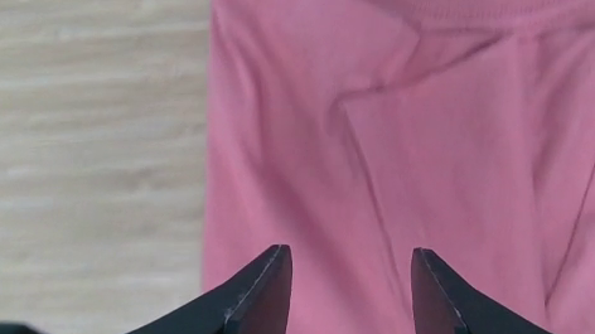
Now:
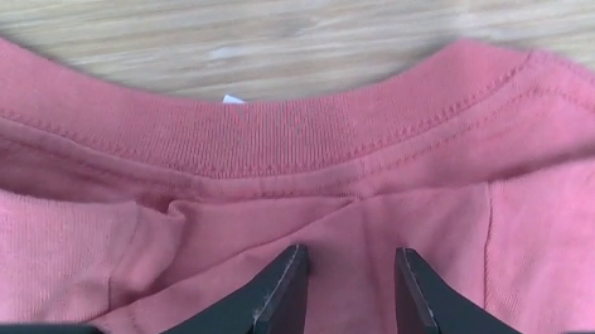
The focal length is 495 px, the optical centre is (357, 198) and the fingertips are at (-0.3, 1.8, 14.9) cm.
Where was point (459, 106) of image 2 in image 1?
out of view
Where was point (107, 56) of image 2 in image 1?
out of view
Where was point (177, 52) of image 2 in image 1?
out of view
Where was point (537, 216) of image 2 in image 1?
out of view
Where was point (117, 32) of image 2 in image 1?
out of view
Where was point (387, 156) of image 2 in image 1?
[546, 12]
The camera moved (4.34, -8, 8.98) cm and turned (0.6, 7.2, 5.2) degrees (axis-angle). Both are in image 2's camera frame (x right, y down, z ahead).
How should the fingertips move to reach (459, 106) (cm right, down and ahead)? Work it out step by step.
Same point in image 1: out of view, so can't triangulate
Depth by eye: about 15.1 cm
Right of the camera = (x - centre x) * depth / focal length = (459 - 357) * 15.1 / 495 = 3.1 cm
Down from the camera = (y - centre y) * depth / focal length = (106 - 198) * 15.1 / 495 = -2.8 cm
Offset = (right, down, depth) - fingertips = (3.1, -2.8, 15.1) - (-0.3, 1.8, 14.9) = (3.4, -4.6, 0.2) cm
Would the fingertips close on that exact spot? no
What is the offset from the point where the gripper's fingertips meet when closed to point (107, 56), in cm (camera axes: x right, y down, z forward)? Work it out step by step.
Same point in image 1: out of view, so can't triangulate
Depth by eye: about 14.7 cm
Right of the camera = (x - centre x) * depth / focal length = (107 - 357) * 14.7 / 495 = -7.4 cm
Down from the camera = (y - centre y) * depth / focal length = (56 - 198) * 14.7 / 495 = -4.2 cm
Offset = (right, down, depth) - fingertips = (-7.4, -4.2, 14.7) - (-0.3, 1.8, 14.9) = (-7.1, -6.0, -0.2) cm
Would the fingertips close on that exact spot? no
